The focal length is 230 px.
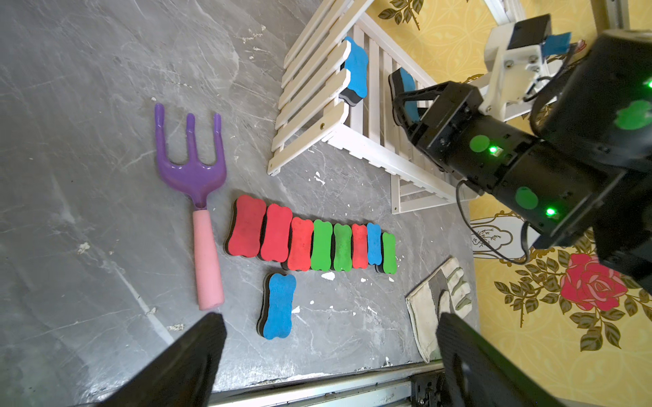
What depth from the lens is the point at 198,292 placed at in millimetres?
244

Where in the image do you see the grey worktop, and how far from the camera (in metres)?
(88, 105), 0.232 metres

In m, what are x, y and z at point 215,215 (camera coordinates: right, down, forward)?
(-0.140, 0.021, 0.284)

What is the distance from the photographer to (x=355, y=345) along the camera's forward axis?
1.216ft

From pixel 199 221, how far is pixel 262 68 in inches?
9.94

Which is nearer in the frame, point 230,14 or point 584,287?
point 230,14

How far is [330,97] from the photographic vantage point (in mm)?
233

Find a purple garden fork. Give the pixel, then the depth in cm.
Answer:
(193, 165), 27.3 cm

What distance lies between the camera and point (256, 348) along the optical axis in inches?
11.12

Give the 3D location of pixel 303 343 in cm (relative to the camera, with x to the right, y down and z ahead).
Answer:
(-3.3, 19.2, 32.0)

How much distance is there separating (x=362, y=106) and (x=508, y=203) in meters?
0.18

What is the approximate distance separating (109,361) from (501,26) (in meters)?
0.47

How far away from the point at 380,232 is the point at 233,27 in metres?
0.41

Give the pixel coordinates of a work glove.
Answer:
[437,310]

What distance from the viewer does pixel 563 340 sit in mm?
563

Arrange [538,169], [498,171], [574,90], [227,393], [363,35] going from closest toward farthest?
[574,90] < [538,169] < [498,171] < [227,393] < [363,35]

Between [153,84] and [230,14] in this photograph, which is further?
[230,14]

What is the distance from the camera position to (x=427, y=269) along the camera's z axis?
21.09 inches

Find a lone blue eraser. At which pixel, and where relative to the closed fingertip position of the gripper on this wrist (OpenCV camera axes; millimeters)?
(279,305), offset (-61, 79, 195)

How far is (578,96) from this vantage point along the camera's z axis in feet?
0.46

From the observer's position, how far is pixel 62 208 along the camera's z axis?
0.21 meters
